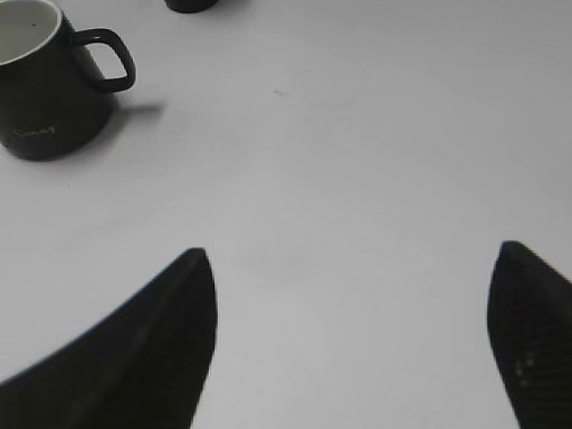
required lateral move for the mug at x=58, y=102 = left
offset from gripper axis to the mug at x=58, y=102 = 20.4 cm left, 4.2 cm down
